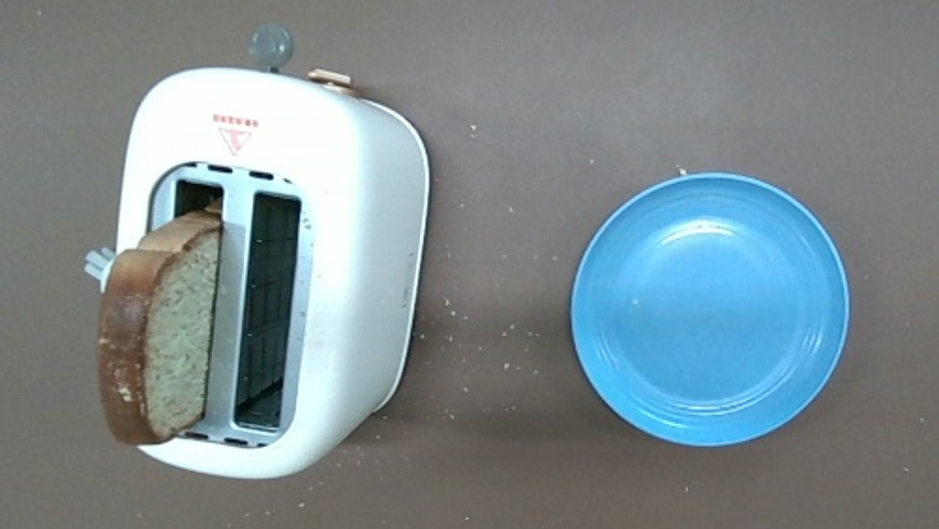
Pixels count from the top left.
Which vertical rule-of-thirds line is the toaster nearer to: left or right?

left

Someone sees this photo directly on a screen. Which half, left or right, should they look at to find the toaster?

left

